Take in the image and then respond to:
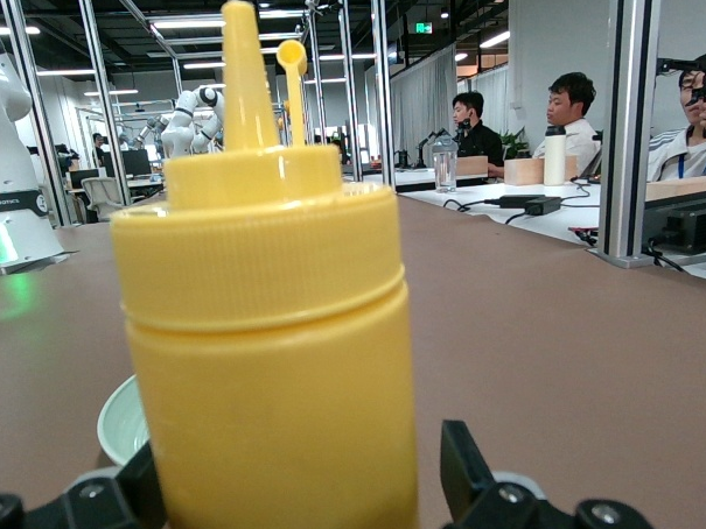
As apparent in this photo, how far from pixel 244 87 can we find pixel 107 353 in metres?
0.426

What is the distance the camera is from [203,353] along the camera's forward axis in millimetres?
80

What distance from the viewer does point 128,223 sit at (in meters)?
0.081

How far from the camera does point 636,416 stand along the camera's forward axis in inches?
10.95

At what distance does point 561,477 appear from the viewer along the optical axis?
0.767ft

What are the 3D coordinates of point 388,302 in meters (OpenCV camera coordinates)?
(0.007, 0.008, 0.091)

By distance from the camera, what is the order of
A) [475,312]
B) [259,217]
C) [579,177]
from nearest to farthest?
[259,217], [475,312], [579,177]

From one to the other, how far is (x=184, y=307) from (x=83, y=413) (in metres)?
0.324

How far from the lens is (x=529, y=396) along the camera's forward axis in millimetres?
310

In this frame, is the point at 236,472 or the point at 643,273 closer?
the point at 236,472

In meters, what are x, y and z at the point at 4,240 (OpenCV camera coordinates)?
(-0.678, -0.047, 0.865)

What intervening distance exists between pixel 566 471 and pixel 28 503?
0.961 feet

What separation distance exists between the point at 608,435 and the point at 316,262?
0.261 meters

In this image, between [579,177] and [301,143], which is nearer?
[301,143]

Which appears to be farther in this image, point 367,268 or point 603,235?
point 603,235

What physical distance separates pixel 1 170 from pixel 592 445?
106.0 centimetres

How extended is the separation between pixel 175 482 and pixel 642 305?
0.483 m

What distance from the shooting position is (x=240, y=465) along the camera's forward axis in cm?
8.6

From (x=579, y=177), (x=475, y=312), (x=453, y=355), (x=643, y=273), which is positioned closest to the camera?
(x=453, y=355)

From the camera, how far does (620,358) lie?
1.153ft

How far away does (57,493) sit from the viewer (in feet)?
0.824

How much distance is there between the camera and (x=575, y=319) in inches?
16.98

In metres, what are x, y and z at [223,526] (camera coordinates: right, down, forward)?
(-0.026, 0.053, 0.091)
